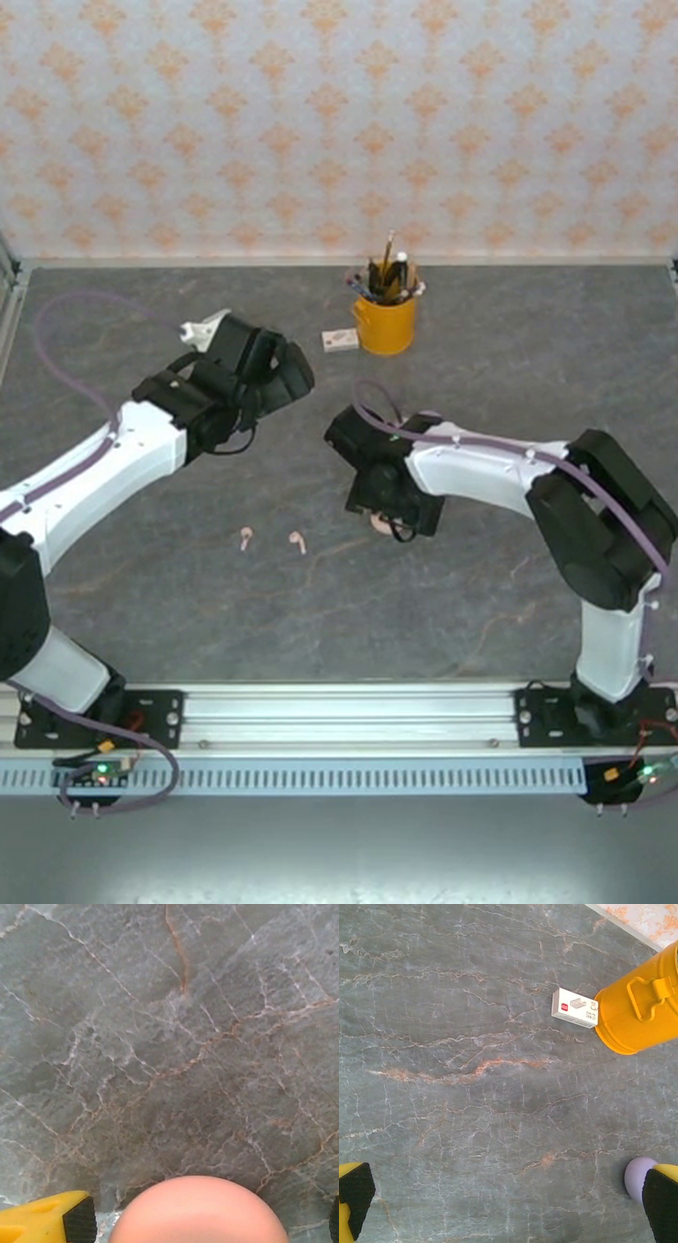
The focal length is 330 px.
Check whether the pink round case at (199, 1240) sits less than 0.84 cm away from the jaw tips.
No

